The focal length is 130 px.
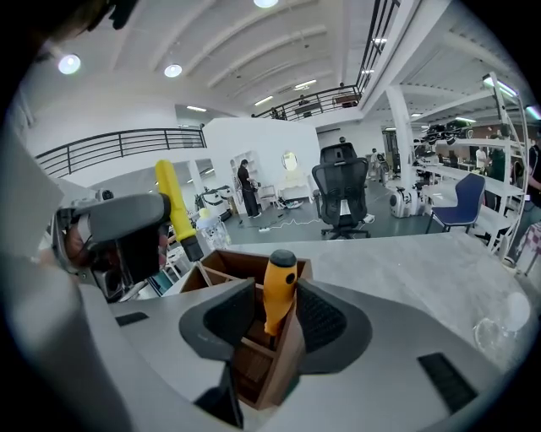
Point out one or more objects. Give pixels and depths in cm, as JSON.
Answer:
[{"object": "orange screwdriver", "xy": [278, 288], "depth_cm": 9.8}]

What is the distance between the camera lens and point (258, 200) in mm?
4371

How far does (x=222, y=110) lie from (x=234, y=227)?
5.70 m

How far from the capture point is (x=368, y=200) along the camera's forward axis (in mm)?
2664

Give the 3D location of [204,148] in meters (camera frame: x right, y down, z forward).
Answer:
(-2.570, -2.577, 4.112)

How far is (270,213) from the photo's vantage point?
3681mm

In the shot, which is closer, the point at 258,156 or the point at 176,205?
the point at 176,205

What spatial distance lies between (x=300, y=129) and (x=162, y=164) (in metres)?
3.89

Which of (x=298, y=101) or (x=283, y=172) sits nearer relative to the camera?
(x=283, y=172)

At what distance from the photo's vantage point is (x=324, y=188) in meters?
1.22

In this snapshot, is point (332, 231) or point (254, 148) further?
point (254, 148)

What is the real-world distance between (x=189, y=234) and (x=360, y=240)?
0.51 meters

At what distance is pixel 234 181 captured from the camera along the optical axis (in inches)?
165.14

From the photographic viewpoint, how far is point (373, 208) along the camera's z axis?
2.21 metres

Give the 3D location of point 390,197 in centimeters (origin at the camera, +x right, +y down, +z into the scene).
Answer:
(194.9, -31.2, 165.3)

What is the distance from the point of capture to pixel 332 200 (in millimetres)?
1267

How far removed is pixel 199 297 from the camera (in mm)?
65

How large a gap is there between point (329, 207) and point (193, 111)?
22.198 feet
